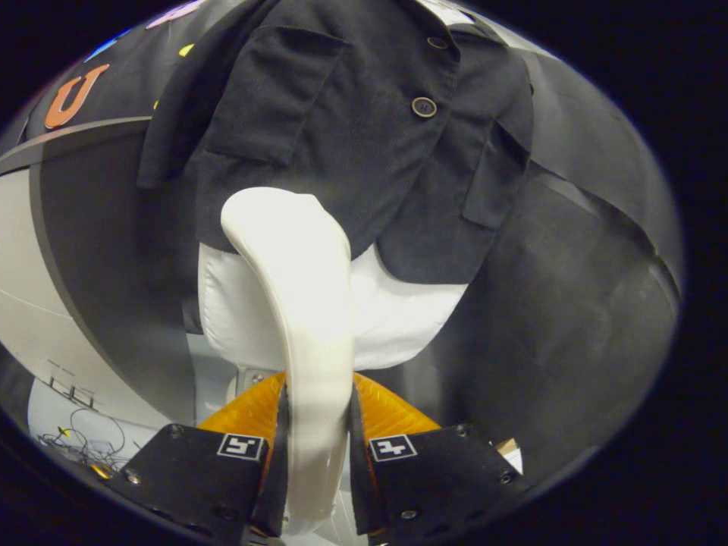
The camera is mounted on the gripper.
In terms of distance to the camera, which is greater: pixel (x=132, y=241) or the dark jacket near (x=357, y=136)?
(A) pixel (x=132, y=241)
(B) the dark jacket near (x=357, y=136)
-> (A)
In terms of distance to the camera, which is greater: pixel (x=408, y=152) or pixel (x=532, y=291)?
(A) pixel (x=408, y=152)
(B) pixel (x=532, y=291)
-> (B)
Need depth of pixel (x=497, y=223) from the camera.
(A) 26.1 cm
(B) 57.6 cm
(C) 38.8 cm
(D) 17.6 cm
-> (A)
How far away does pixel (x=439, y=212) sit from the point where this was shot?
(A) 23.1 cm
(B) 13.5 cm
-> (A)
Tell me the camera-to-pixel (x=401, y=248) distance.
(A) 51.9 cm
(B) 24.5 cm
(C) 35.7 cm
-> (B)
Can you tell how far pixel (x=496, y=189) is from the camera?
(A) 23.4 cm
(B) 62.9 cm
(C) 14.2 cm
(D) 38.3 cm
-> (A)
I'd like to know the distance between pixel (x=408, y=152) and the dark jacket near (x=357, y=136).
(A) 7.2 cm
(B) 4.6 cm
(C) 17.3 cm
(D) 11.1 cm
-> (B)
